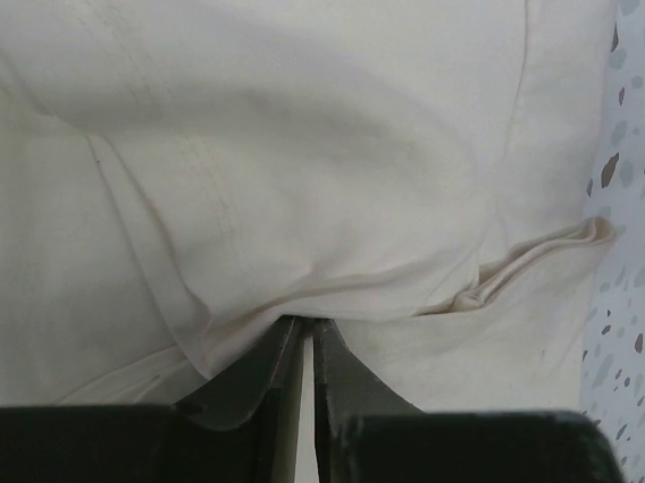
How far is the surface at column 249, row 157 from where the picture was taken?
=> approximately 12.3 centimetres
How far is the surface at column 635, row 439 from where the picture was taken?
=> approximately 36.0 centimetres
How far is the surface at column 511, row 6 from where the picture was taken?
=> approximately 14.9 centimetres
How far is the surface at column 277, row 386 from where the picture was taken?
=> approximately 8.5 centimetres
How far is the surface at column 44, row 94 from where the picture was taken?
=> approximately 9.7 centimetres
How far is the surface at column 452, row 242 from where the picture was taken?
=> approximately 15.9 centimetres
